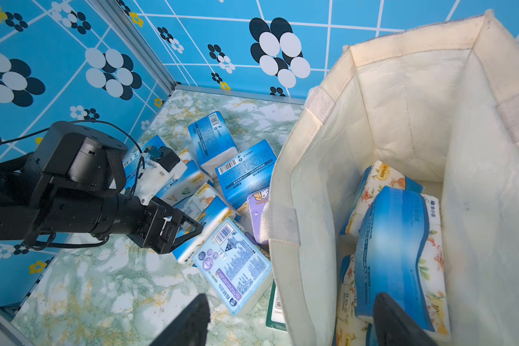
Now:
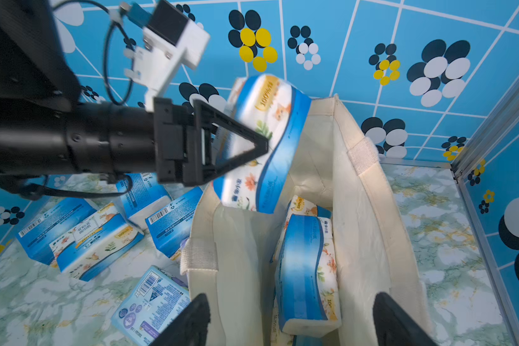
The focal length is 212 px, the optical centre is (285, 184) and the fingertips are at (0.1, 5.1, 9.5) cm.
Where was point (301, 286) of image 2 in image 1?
[399, 281]
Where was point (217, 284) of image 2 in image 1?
[300, 261]
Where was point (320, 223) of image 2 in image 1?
[425, 202]
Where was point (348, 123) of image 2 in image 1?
[510, 58]
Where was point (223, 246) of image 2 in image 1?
[303, 215]
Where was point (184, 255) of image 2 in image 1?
[264, 220]
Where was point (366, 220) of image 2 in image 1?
out of view
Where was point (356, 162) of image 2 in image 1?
[515, 122]
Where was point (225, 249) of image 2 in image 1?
[305, 218]
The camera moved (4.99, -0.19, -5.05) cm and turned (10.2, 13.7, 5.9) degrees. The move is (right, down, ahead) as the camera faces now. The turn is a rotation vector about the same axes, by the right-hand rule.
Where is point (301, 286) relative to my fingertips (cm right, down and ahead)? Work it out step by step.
In image 1: (399, 281)
Lens distortion: small
With the camera's turn undone = (399, 281) rotated by (-10.2, -13.7, -5.9) degrees = (358, 308)
Parallax in x = 358 - 301 = 57 px
Pixels from centre = 358 - 285 = 73 px
Depth = (focal length * move right - pixels from centre * move ahead) / parallax = (212 * 4.99 - 73 * (-5.05)) / 57 = (1057.88 - (-368.65)) / 57 = 1426.53 / 57 = 25.0 cm
Right of the camera ~ 1.9 cm
Down from the camera ~ 11.3 cm
From the fingertips = (right, down, depth) - fingertips = (1.9, 11.3, 25.0) - (0.1, 5.1, 9.5) = (1.8, 6.2, 15.5) cm
Would closing now pinch that exact spot? no
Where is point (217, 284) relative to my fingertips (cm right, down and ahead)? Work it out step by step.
In image 1: (300, 261)
Lens distortion: small
With the camera's turn undone = (300, 261) rotated by (-10.2, -13.7, -5.9) degrees = (259, 309)
Parallax in x = 259 - 217 = 42 px
Pixels from centre = 259 - 285 = -26 px
Depth = (focal length * move right - pixels from centre * move ahead) / parallax = (212 * 4.99 - (-26) * (-5.05)) / 42 = (1057.88 - 131.3) / 42 = 926.58 / 42 = 22.1 cm
Right of the camera ~ -7.2 cm
Down from the camera ~ 9.8 cm
From the fingertips = (right, down, depth) - fingertips = (-7.2, 9.8, 22.1) - (0.1, 5.1, 9.5) = (-7.3, 4.7, 12.6) cm
Would closing now pinch that exact spot? no
